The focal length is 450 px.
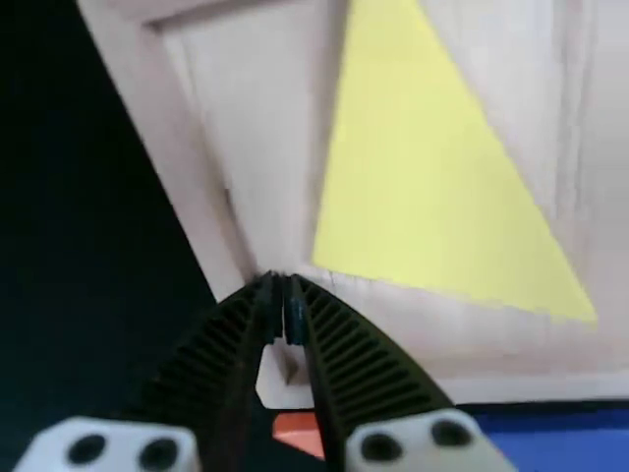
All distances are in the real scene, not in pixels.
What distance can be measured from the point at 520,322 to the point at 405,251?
0.041m

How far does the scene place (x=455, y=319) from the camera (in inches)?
5.12

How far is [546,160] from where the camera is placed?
10.5cm

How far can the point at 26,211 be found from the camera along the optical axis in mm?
125

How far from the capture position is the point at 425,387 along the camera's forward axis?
3.49 inches

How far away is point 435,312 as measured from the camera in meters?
0.129

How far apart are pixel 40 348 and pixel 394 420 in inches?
5.07

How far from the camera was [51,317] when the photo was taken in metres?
0.144

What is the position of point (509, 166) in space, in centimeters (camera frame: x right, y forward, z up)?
(4.8, 10.7, 1.5)

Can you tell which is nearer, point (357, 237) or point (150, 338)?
point (357, 237)

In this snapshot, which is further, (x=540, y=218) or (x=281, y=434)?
(x=281, y=434)

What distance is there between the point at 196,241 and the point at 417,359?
76mm

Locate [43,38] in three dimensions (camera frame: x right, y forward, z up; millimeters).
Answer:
(-60, 102, 43)

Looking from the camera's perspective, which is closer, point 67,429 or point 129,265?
point 67,429

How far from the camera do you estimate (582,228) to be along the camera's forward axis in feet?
0.369

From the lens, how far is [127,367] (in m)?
0.151

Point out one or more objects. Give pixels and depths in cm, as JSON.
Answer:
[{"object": "square wooden tray", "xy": [168, 138], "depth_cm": 11.0}]

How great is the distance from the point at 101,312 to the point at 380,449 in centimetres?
10.2
